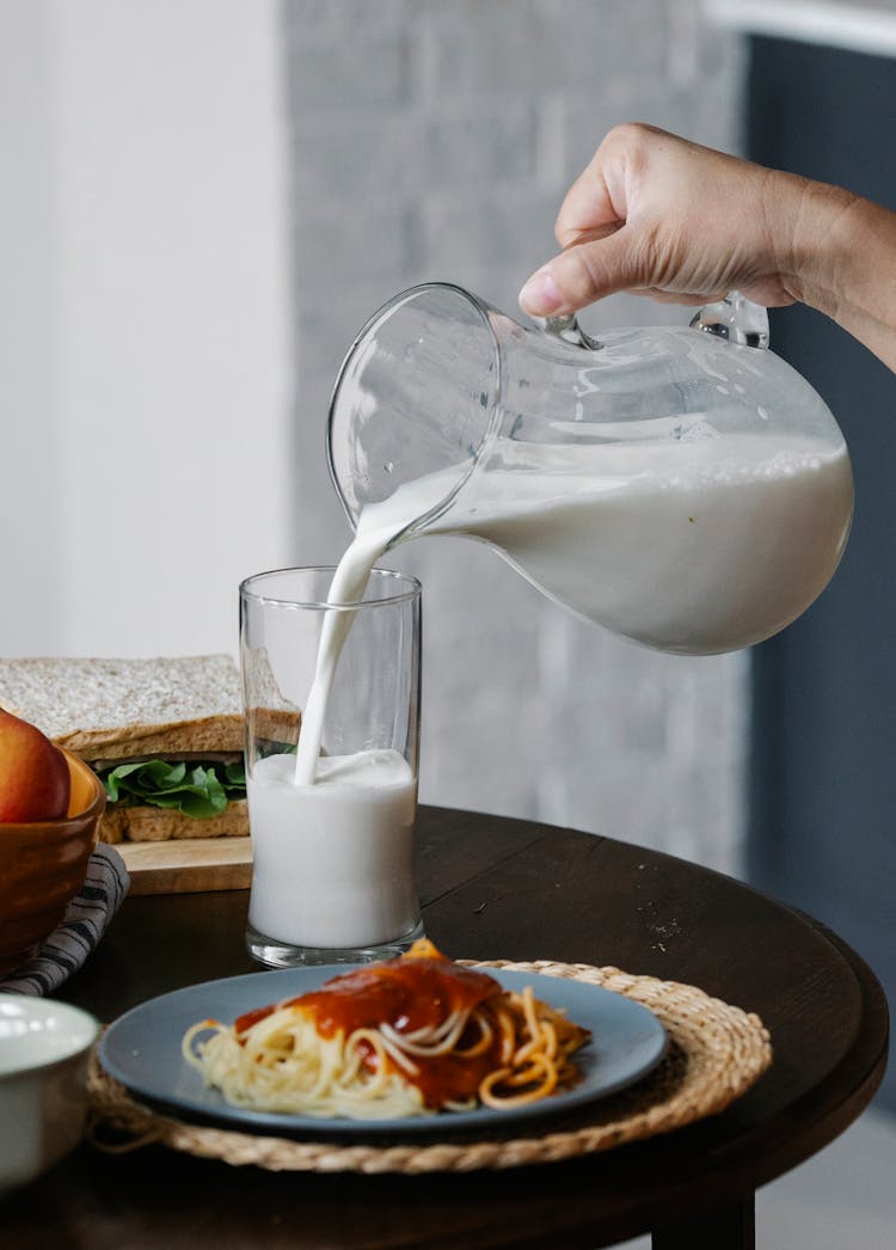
1. For the glass pitcher at [601, 459] and the woven rope placemat at [613, 1120], whose distance to the camera is larger?
The glass pitcher
2. Does the camera see the point at [564, 907] at a greater distance than the spaghetti at [391, 1043]? (yes/no)
Yes
3. Which is closer: the blue ceramic plate at [229, 999], the clear drinking glass at [356, 770]?
The blue ceramic plate
4. Distance of the blue ceramic plate at [229, 999] relative to the point at [756, 501]?
12.1 in
5. From the camera, how far is the point at [599, 503]?
40.5 in
6. How far from the camera would you say the point at [846, 253] is?
45.9 in
7. how far the woven rope placemat at [613, 1120] from the point at [846, 253]
19.0 in
